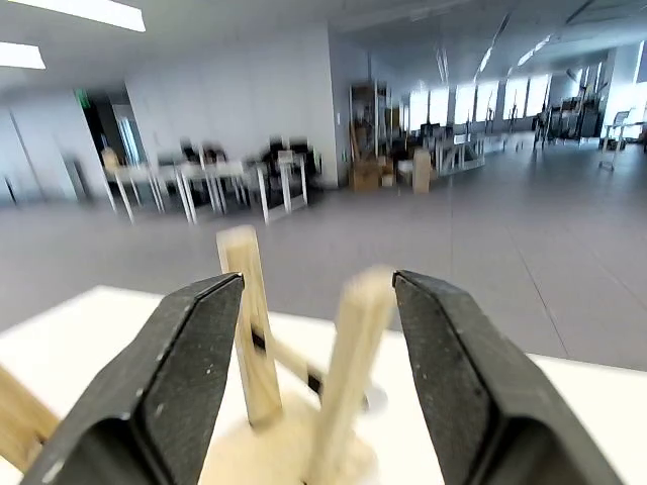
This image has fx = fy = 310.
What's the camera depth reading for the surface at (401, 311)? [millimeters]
96 millimetres
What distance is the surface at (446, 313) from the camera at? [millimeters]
67 millimetres
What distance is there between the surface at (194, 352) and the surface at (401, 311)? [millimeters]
60 millimetres
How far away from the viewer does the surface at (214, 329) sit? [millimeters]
80 millimetres
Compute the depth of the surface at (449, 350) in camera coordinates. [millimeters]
64 millimetres
